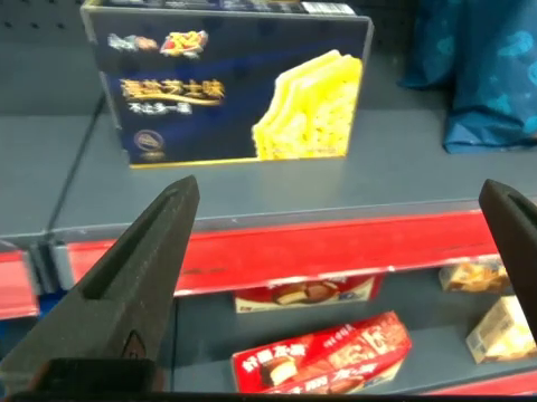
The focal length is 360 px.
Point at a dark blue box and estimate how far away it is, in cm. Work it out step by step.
Pixel: (228, 91)
Edge pixels: (102, 83), (360, 83)
Size in pixels = 360 − 102 = 258 px
True size ≈ 16.8 cm
Depth = focal length × true size / size in pixels = 360 × 16.8 / 258 = 23.4 cm
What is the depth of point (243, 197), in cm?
25.3
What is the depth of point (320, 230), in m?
0.246
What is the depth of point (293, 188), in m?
0.265
